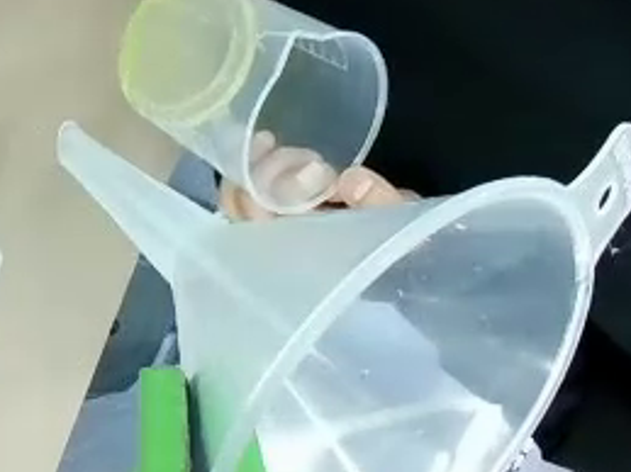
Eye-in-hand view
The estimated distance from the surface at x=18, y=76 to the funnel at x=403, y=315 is 405 mm.
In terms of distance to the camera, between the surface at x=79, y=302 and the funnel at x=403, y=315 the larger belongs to the surface at x=79, y=302.
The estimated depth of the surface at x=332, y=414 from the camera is 185 mm.
